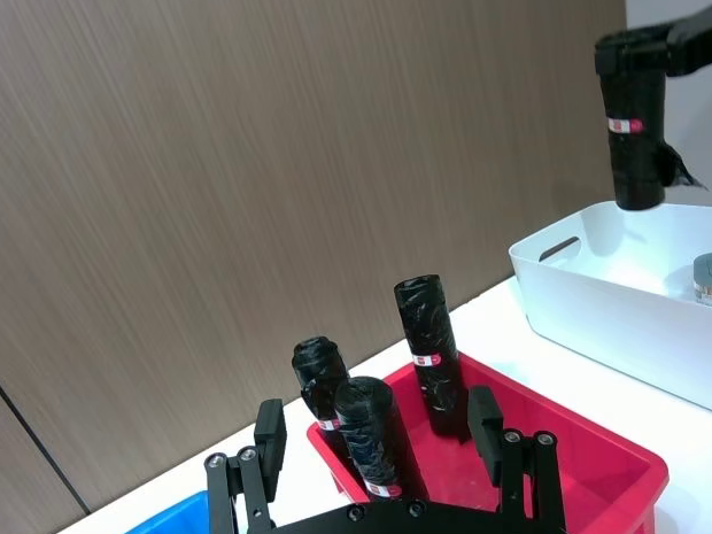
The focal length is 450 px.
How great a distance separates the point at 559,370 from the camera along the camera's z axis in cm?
51.4

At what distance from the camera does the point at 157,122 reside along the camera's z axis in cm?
47.3

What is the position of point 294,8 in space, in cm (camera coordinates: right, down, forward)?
(-7.1, -29.7, 51.1)

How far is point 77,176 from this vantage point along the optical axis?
1.474 ft

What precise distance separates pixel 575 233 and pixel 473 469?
0.352m

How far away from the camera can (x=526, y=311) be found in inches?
23.01

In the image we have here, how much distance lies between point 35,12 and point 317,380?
42.4 cm

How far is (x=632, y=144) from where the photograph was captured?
15.63 inches

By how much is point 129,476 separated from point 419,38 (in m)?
0.648

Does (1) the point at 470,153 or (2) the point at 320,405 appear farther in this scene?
(1) the point at 470,153

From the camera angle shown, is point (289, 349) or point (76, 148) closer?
point (76, 148)

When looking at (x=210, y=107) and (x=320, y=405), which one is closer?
(x=320, y=405)

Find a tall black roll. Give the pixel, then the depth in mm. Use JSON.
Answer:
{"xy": [634, 140], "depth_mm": 394}

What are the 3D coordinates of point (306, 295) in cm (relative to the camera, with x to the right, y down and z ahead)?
(-6.5, 3.7, 58.8)

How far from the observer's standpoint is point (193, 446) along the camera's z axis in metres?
0.556

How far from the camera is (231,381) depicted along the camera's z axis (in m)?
0.564

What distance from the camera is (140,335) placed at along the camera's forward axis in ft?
1.657

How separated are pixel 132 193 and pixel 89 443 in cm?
28.1
